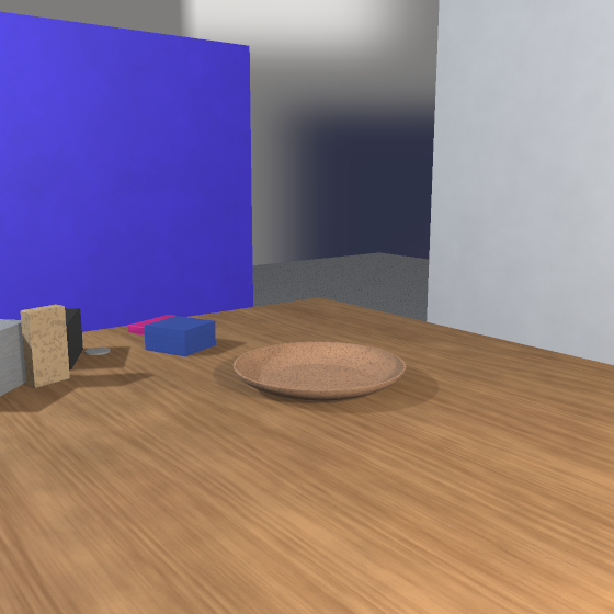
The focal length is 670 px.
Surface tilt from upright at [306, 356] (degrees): 64°
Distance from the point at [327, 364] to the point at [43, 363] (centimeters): 25.4 centimeters
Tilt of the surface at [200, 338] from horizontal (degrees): 90°
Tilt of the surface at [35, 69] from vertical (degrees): 0°
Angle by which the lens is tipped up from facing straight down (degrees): 78°
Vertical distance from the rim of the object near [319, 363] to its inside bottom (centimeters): 1.6 centimeters
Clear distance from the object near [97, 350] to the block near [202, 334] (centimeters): 3.5 centimeters
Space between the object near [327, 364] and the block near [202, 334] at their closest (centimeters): 8.2 centimeters
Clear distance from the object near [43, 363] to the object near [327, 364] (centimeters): 14.8 centimeters
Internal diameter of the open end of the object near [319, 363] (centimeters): 14.6 centimeters
